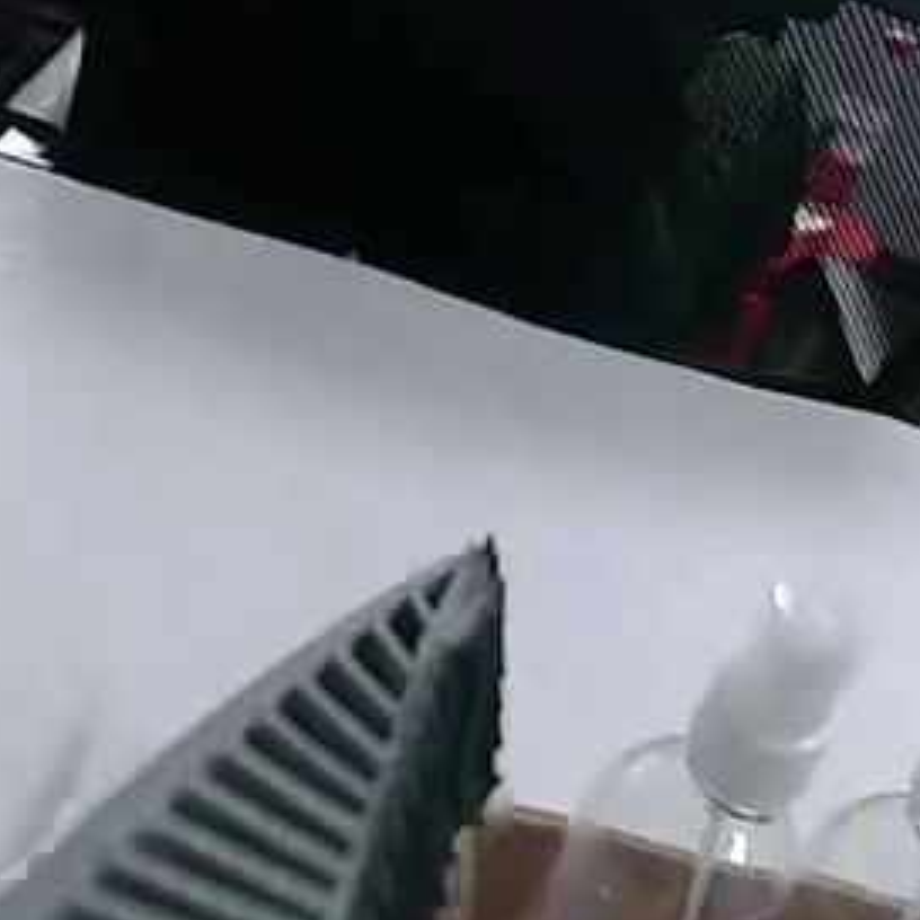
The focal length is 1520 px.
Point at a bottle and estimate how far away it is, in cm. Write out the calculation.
Pixel: (678, 850)
Opposite edges: (589, 794), (779, 897)
Size in the image = √((779 − 589)² + (897 − 794)²) = 216 px
True size ≈ 4.1 cm
Depth = focal length × true size / size in the image = 1520 × 4.1 / 216 = 28.9 cm
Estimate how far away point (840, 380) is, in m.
0.73
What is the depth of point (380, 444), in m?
0.47
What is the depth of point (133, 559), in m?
0.39
